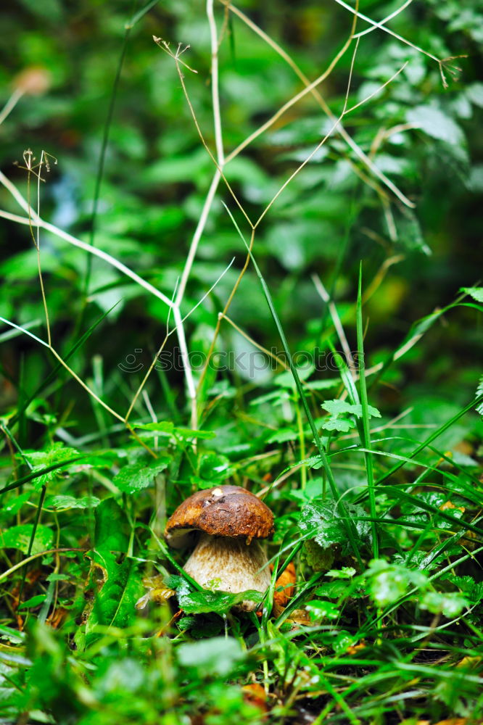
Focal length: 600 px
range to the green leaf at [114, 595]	41.7 centimetres.
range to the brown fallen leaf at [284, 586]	42.8 centimetres.
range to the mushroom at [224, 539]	44.5 centimetres.
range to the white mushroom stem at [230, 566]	43.0 centimetres.
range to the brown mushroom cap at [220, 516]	41.6 centimetres.
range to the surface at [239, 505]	42.1 centimetres.
